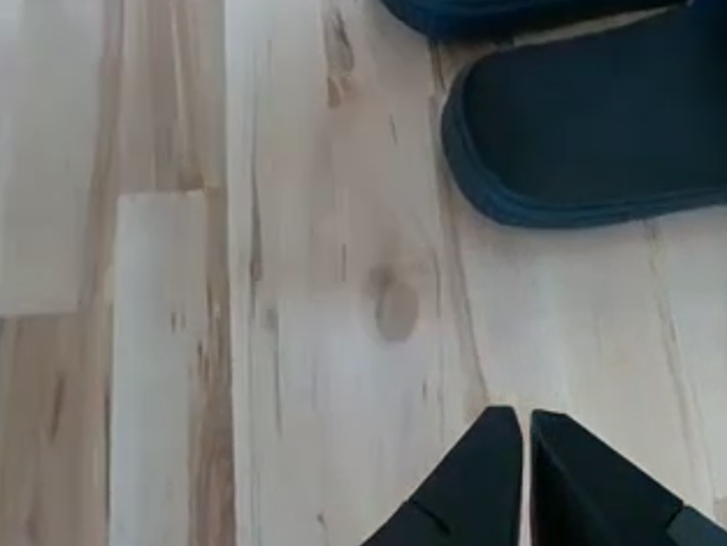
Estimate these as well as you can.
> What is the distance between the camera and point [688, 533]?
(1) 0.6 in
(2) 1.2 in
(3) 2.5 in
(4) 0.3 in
(3)
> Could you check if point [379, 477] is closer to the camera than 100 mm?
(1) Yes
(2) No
(2)
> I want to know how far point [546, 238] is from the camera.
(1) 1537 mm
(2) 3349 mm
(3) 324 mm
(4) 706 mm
(3)
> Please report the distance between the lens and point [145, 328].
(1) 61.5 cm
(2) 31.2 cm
(2)
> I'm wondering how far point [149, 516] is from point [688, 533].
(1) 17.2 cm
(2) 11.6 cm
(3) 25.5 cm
(3)
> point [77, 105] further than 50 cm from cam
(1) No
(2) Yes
(1)
